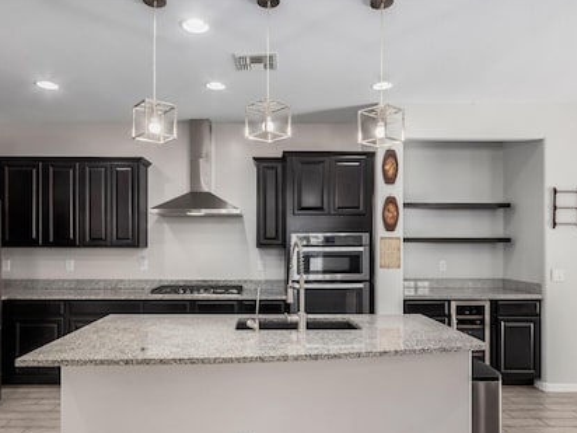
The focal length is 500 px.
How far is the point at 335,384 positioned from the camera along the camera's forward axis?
2.54m

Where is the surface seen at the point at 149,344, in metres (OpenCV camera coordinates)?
(-0.69, 0.63, 2.40)

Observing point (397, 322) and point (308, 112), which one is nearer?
point (397, 322)

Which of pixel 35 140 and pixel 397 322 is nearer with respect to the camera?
pixel 397 322

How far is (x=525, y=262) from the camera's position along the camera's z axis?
508cm

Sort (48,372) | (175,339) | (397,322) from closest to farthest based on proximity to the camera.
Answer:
(175,339)
(397,322)
(48,372)

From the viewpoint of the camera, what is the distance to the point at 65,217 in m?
4.97

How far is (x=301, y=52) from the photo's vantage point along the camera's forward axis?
11.4 ft

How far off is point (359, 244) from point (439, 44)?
6.77 ft

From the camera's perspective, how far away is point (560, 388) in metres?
4.70

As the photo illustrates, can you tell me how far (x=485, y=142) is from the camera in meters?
5.30

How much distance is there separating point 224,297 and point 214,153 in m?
1.69

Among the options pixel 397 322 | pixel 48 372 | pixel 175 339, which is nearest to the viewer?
pixel 175 339

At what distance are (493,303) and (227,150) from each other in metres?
3.13

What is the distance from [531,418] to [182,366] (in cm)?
299

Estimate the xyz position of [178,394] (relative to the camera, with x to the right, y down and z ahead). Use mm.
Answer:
(-562, 908, 2479)

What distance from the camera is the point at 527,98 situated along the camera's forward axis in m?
4.66

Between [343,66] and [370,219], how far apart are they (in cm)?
169

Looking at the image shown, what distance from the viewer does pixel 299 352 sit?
2.23 metres

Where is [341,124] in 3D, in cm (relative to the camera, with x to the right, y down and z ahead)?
(57, -101, 553)

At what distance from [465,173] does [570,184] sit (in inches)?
40.4

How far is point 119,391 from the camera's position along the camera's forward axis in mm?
2451
